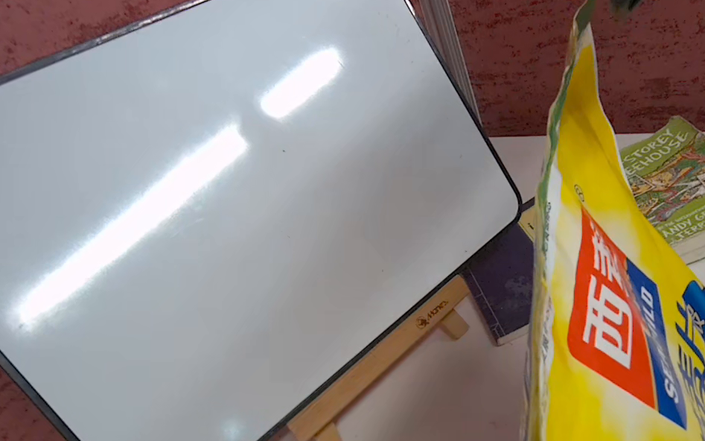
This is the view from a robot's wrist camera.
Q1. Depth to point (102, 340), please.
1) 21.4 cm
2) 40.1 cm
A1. 2) 40.1 cm

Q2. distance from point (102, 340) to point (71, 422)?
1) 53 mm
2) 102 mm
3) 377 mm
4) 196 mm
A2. 1) 53 mm

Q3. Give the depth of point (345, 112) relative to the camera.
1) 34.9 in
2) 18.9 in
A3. 2) 18.9 in

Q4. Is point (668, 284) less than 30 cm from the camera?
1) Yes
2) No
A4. 1) Yes

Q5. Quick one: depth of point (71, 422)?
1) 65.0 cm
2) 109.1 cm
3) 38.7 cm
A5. 3) 38.7 cm

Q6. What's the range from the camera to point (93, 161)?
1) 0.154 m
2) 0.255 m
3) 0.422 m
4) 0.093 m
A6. 3) 0.422 m

